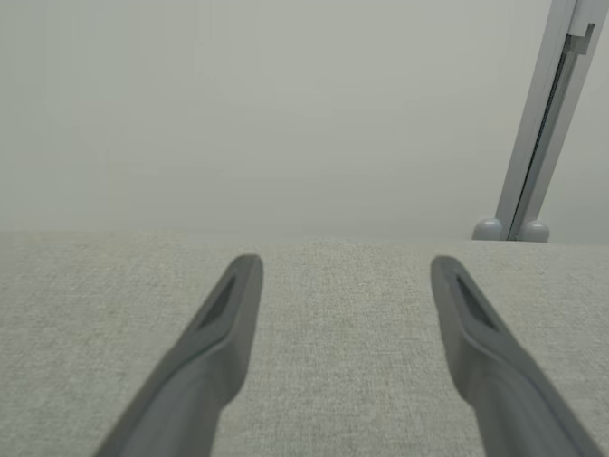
Is the camera closer to the spot at pixel (307,259) than to the plain pale wall located at (145,62)? Answer in JSON.
=> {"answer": true}
What's the camera depth reading for the spot at pixel (464,335), in centimetres? Answer in JSON.
=> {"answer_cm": 7.7}
Quick one: depth of the spot at pixel (598,262), in centimetres? Answer in JSON.
=> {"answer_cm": 29.0}
Please tell me the depth of the spot at pixel (164,198) as seen from the camera. [centimetres] Answer in JSON.
=> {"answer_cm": 64.2}
Is the spot at pixel (37,192) more distant from the camera than 50 cm? Answer in JSON.
=> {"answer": true}
The spot at pixel (37,192) from the plain pale wall located at (145,62), distance, in centimetres? Answer in JSON.
=> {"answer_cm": 24.7}
How far away does the spot at pixel (269,110) sit from the point where this was shot, in centimetres? Answer in JSON.
=> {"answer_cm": 57.1}
